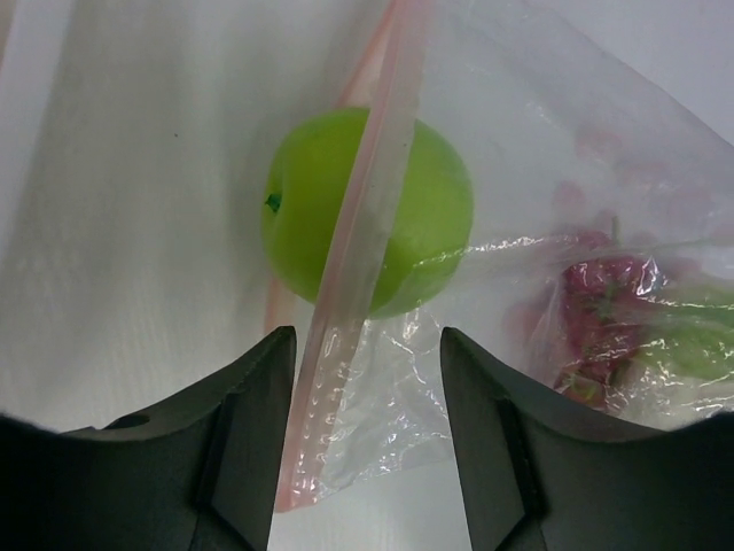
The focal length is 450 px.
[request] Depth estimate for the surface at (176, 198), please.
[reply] roughly 18.4 centimetres
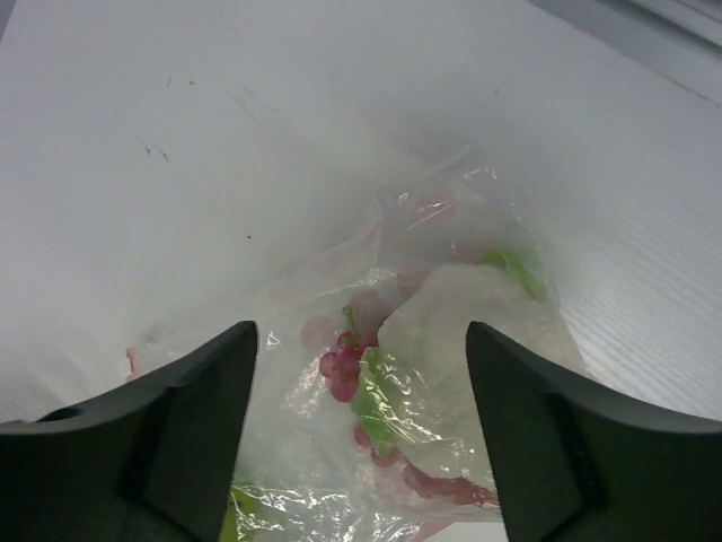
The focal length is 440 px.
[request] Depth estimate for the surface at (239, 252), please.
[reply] roughly 33.5 centimetres
